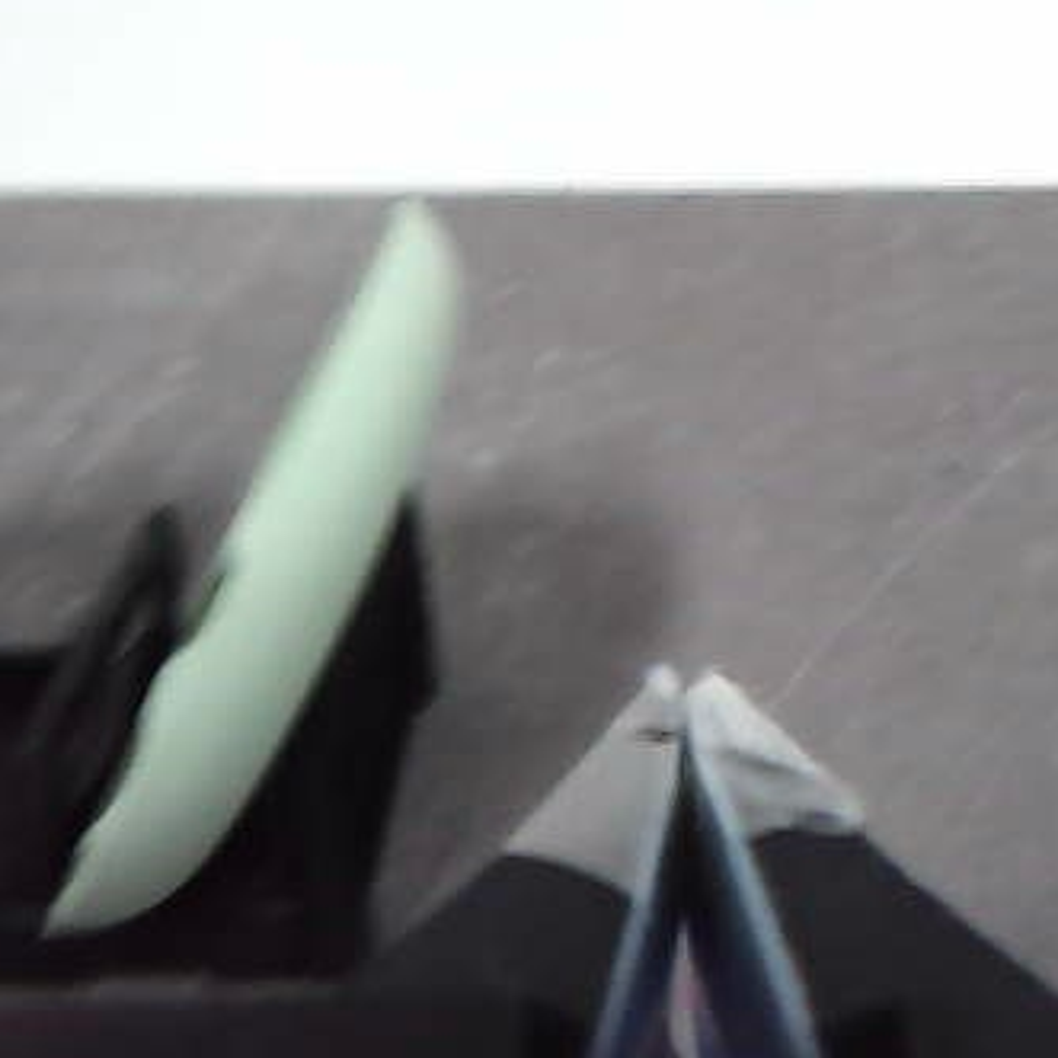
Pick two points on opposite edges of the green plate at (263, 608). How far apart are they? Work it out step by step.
Real size ≈ 17.2 cm
Edges: (120, 923), (449, 248)
Apparent size = sqrt((449 - 120)^2 + (923 - 248)^2) = 751 px
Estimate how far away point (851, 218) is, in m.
0.778
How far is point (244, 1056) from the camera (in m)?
0.055
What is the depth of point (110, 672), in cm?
40.0
